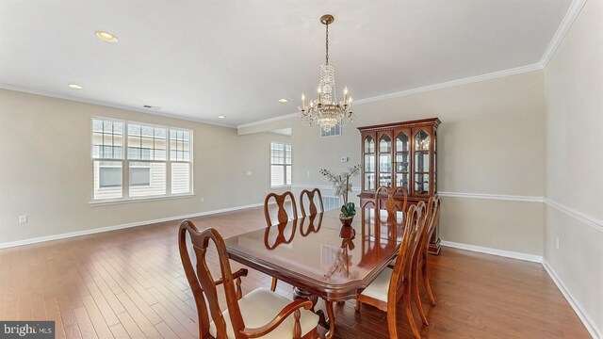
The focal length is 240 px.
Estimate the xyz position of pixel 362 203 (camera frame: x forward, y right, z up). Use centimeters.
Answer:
(418, 106, -60)

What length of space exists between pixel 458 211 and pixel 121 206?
21.3 ft

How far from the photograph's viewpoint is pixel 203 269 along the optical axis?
1.07 meters

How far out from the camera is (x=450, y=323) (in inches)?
78.3

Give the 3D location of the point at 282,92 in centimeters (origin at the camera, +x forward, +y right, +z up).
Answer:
(426, -34, 136)

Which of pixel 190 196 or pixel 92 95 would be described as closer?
pixel 92 95

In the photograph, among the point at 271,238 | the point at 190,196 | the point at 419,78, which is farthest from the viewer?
the point at 190,196

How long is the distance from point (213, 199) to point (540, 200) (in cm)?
677

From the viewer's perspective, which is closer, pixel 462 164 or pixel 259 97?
pixel 462 164

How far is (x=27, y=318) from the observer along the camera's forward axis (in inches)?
81.9

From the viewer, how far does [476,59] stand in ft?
9.92

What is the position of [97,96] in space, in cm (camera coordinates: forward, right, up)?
(445, -378, 135)

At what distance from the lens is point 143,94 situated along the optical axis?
4.34 meters

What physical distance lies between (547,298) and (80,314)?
4352 millimetres

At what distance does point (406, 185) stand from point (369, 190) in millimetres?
617

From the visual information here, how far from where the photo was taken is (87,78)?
141 inches

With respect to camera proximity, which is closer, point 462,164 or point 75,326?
point 75,326

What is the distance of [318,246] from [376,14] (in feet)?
6.70

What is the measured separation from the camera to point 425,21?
2229mm

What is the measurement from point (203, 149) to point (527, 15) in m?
6.53

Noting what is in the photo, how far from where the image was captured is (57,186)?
4402 millimetres

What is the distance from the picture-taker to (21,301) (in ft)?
7.63

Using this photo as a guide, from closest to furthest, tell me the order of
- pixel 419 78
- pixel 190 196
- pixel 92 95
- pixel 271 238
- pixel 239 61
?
pixel 271 238
pixel 239 61
pixel 419 78
pixel 92 95
pixel 190 196
